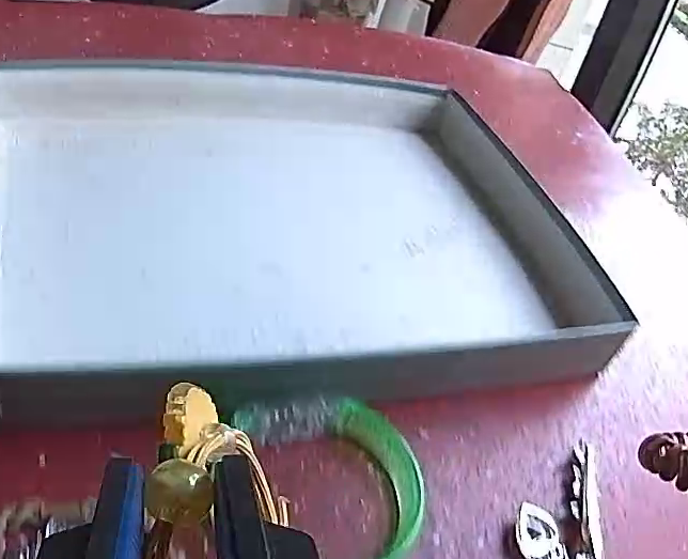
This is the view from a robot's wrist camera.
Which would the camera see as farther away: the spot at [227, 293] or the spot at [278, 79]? the spot at [278, 79]
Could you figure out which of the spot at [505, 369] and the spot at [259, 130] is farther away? the spot at [259, 130]
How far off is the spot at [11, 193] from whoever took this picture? 27.9 cm
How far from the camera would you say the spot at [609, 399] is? 30.8 cm
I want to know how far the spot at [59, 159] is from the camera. 30.8 cm
